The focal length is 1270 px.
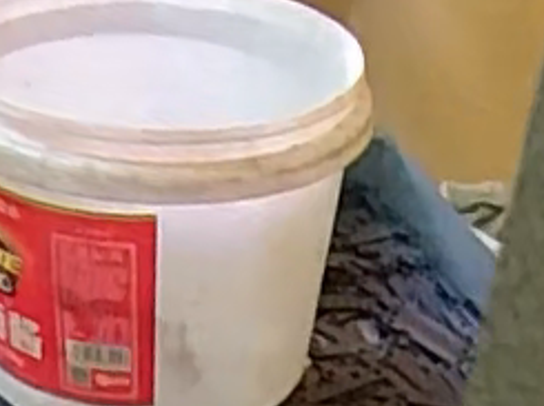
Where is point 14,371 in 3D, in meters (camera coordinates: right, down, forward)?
(-0.114, 0.075, 0.556)

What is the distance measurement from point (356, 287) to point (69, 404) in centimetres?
19.7

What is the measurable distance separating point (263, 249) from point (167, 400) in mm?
84

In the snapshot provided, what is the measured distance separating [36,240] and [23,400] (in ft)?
0.296

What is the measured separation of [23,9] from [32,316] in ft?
0.495

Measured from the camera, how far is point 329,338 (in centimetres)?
64.4

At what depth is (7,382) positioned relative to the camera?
0.562 m

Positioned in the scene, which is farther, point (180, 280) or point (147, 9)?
point (147, 9)

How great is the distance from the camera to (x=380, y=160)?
757 millimetres

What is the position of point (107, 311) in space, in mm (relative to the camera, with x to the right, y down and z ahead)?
(-67, 45, 515)

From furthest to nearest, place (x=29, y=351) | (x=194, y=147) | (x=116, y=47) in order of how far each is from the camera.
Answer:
(x=116, y=47), (x=29, y=351), (x=194, y=147)

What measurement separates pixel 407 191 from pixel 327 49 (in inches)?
6.89

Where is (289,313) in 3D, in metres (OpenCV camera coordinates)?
(0.008, 0.047, 0.542)

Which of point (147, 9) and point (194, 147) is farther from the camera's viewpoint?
point (147, 9)

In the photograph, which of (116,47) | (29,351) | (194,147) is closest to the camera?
(194,147)

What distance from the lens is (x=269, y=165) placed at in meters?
0.488

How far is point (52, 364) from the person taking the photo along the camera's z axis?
0.538m

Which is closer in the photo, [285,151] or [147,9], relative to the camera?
[285,151]

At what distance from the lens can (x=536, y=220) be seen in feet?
0.306

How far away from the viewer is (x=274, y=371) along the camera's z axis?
1.828ft

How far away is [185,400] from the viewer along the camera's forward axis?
0.548 m

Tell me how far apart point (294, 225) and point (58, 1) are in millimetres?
196

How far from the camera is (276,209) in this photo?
50.4cm
